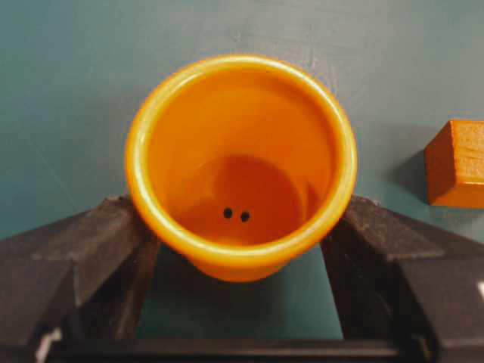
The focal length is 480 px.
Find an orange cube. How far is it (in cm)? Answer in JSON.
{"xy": [457, 162], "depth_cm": 16.5}
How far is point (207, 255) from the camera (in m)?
0.106
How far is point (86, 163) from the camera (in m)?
0.191
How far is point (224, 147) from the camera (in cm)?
15.9
